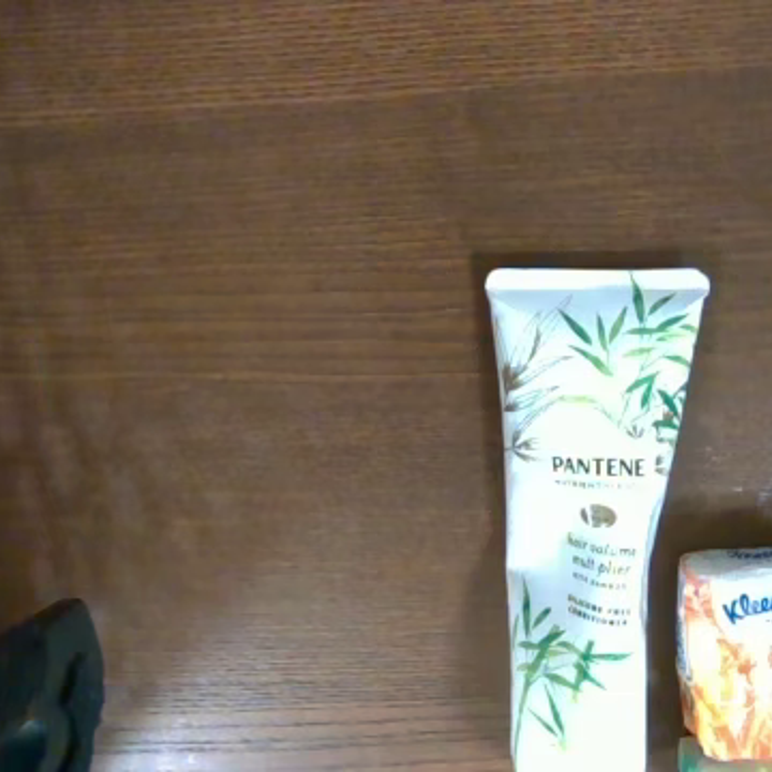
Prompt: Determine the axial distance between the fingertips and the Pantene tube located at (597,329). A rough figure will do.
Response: Around 0.15m to go.

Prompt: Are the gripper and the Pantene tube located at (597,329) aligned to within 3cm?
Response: No

